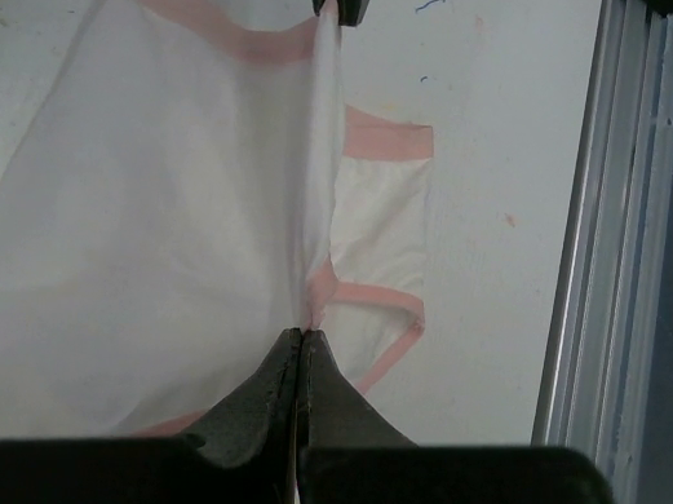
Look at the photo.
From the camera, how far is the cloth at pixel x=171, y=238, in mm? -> 205 mm
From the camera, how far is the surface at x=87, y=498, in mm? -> 31 mm
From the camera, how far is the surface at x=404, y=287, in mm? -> 259 mm
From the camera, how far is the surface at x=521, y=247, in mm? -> 302 mm
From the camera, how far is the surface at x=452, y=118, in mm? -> 284 mm
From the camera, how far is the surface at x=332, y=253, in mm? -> 239 mm
